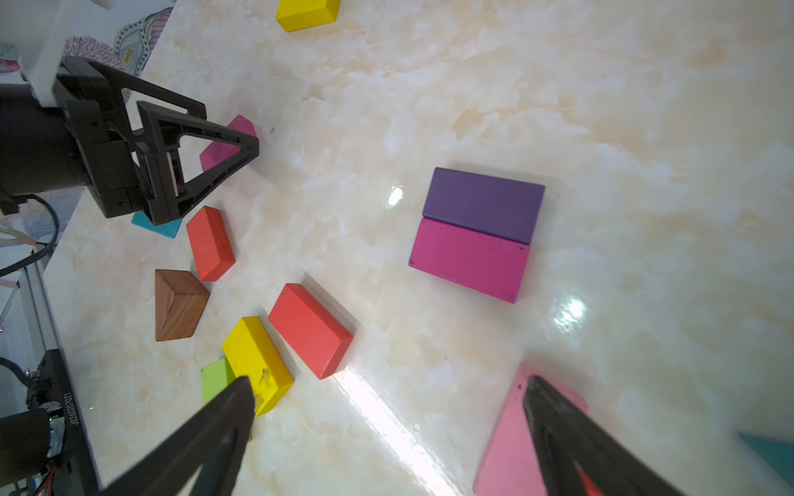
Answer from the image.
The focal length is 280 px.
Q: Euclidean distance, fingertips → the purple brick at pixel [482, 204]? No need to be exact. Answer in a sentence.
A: Distance from the claw tips to the purple brick at pixel [482, 204] is estimated at 102 millimetres.
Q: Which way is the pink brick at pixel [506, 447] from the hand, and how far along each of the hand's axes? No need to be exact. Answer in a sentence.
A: Expressed in the hand's own frame, the displacement to the pink brick at pixel [506, 447] is 55 millimetres to the right, 51 millimetres down and 13 millimetres forward.
